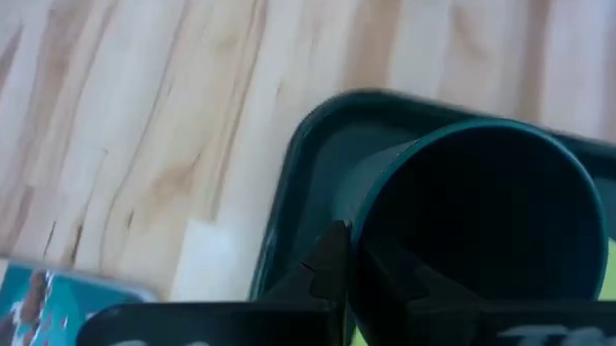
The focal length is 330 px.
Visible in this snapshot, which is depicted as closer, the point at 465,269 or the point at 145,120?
the point at 465,269

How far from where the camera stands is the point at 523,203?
0.122 m

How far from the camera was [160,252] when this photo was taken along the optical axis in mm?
254

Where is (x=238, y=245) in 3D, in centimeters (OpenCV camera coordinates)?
(-5.3, 5.6, 25.4)

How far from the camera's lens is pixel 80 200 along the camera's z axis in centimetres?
26.2

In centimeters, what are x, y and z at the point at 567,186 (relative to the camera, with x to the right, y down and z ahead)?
(8.4, 0.4, 10.4)

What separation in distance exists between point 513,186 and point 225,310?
12.4cm

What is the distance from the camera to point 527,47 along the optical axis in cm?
28.1

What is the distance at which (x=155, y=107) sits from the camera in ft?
0.901

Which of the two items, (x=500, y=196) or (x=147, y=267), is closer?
(x=500, y=196)

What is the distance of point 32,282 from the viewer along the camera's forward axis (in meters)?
0.246

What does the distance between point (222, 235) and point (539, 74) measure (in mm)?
296

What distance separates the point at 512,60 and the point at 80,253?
0.384 meters

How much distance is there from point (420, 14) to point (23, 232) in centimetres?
36.7

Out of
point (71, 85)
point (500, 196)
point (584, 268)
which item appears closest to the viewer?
point (584, 268)

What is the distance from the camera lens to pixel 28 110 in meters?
0.275

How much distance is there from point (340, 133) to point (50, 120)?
0.769ft

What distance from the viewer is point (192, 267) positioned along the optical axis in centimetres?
25.2

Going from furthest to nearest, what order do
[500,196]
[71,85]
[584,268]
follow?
[71,85] → [500,196] → [584,268]

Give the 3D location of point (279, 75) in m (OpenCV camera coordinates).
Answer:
(-0.023, -0.081, 0.278)

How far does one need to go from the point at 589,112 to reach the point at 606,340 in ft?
1.047

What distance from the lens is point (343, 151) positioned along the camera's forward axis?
262 millimetres
